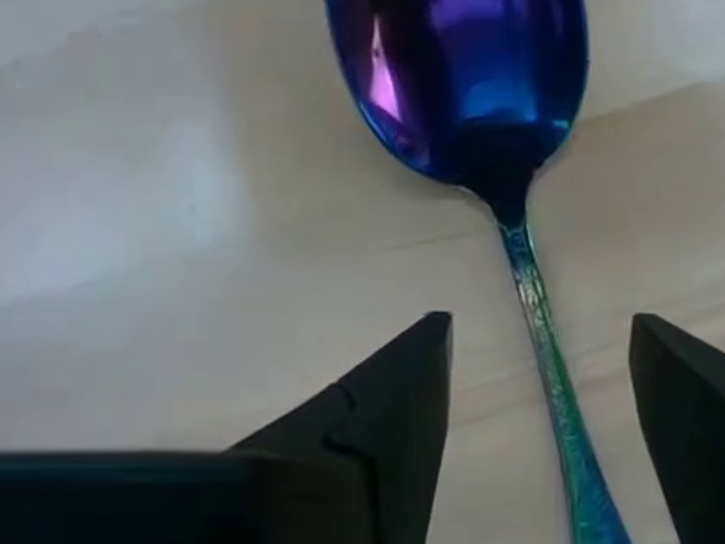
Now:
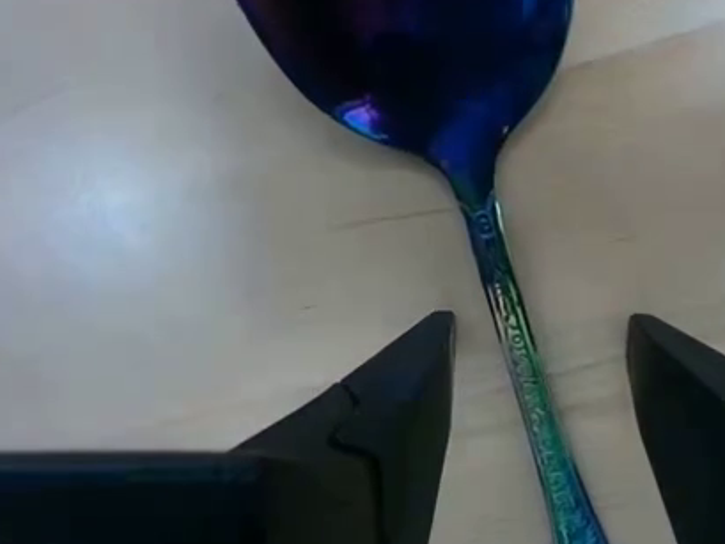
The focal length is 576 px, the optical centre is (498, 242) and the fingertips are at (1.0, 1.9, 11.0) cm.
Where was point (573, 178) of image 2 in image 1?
[590, 201]
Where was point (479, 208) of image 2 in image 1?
[514, 227]
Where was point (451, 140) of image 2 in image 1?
[490, 173]
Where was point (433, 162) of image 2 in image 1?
[475, 190]
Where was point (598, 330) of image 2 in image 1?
[609, 318]
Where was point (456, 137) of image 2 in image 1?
[494, 170]
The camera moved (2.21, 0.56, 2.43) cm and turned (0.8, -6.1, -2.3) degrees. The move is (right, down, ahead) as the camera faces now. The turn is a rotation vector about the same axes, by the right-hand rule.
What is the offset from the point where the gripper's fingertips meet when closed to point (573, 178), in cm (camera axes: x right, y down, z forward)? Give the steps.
In image 1: (590, 201)
Lens distortion: small
Corrected for the turn = (590, 201) rotated by (-0.8, 6.1, 2.3) degrees = (656, 213)
Shift in x = 656 - 573 = 83 px
Pixels from centre = 656 - 498 = 158 px
Depth = (focal length * move right - pixels from centre * move ahead) / shift = (576 * 2.21 - 158 * 2.43) / 83 = (1272.96 - 383.94) / 83 = 889.02 / 83 = 10.7 cm
Right of the camera = (x - centre x) * depth / focal length = (573 - 498) * 10.7 / 576 = 1.4 cm
Down from the camera = (y - centre y) * depth / focal length = (178 - 242) * 10.7 / 576 = -1.2 cm
Offset = (right, down, depth) - fingertips = (1.4, -1.2, 10.7) - (1.0, 1.9, 11.0) = (0.4, -3.1, -0.3) cm
Between the fingers? no
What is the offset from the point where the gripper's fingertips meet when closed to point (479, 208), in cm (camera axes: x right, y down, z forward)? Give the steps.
In image 1: (514, 227)
Lens distortion: small
Corrected for the turn = (514, 227) rotated by (-0.8, 6.1, 2.3) degrees = (576, 237)
Shift in x = 576 - 479 = 97 px
Pixels from centre = 576 - 498 = 78 px
Depth = (focal length * move right - pixels from centre * move ahead) / shift = (576 * 2.21 - 78 * 2.43) / 97 = (1272.96 - 189.54) / 97 = 1083.42 / 97 = 11.2 cm
Right of the camera = (x - centre x) * depth / focal length = (479 - 498) * 11.2 / 576 = -0.4 cm
Down from the camera = (y - centre y) * depth / focal length = (208 - 242) * 11.2 / 576 = -0.7 cm
Offset = (right, down, depth) - fingertips = (-0.4, -0.7, 11.2) - (1.0, 1.9, 11.0) = (-1.4, -2.6, 0.2) cm
Between the fingers? no
